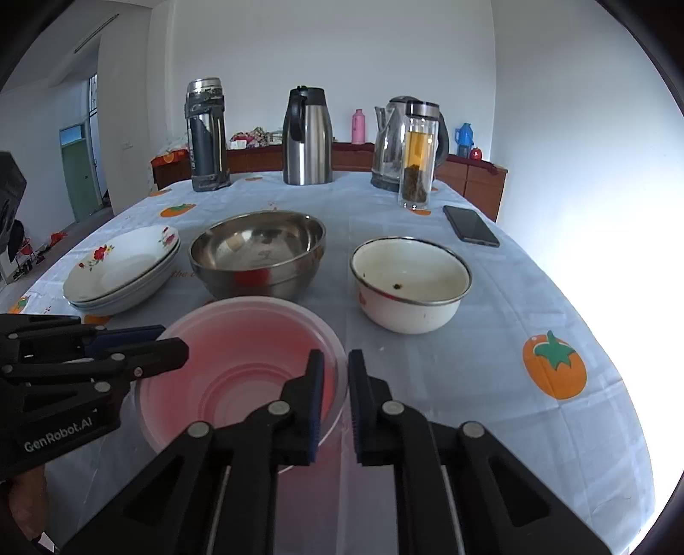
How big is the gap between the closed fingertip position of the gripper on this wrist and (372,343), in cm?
8.0

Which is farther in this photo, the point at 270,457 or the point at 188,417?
the point at 188,417

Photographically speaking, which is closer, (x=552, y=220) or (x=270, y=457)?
(x=270, y=457)

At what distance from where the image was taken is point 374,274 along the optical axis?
254mm

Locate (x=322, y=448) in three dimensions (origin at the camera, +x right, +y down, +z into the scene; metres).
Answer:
(-0.007, 0.092, 0.135)

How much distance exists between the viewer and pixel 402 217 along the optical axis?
1.421 ft

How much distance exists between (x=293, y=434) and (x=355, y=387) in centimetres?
3.1

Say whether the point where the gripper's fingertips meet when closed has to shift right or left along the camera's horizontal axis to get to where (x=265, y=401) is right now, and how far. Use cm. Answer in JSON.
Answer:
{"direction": "left", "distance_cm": 4.6}

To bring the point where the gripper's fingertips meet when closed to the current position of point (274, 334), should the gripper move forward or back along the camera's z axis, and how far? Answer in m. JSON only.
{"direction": "forward", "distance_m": 0.036}

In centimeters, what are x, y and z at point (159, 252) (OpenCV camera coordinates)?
(-22.7, -5.3, 28.4)

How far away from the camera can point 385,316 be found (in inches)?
7.68

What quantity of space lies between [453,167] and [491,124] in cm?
85.0

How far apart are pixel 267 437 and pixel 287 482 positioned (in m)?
0.083

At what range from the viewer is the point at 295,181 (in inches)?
24.11

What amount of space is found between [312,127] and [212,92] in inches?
11.83

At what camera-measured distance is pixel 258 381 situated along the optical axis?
0.167 metres

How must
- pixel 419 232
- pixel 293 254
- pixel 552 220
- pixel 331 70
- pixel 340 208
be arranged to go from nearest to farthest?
pixel 293 254 → pixel 419 232 → pixel 340 208 → pixel 552 220 → pixel 331 70

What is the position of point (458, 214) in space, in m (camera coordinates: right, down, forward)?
(0.240, -0.151, 0.451)

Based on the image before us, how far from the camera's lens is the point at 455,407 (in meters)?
0.154

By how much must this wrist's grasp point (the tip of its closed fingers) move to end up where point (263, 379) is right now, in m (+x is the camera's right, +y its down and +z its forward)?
(-0.049, 0.023, 0.038)

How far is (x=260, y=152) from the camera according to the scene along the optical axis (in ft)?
6.728

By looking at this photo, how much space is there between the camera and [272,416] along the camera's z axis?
0.074m

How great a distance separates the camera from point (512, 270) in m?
0.305

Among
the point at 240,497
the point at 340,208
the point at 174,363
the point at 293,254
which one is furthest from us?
the point at 340,208

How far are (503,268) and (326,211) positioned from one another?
0.302 m

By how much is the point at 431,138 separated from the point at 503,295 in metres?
0.321

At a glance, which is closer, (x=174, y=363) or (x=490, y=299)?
(x=174, y=363)
